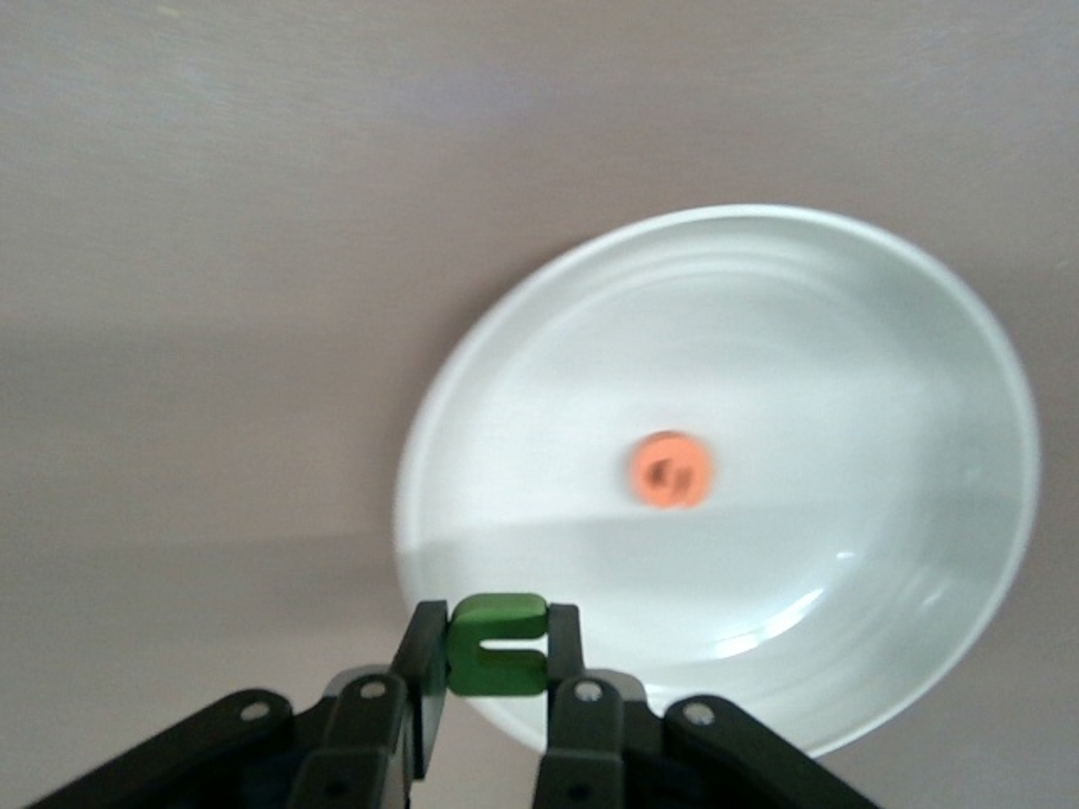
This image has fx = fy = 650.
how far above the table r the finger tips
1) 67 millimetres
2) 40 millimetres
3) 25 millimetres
1
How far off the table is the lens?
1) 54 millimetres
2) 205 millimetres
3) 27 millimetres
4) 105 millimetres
2
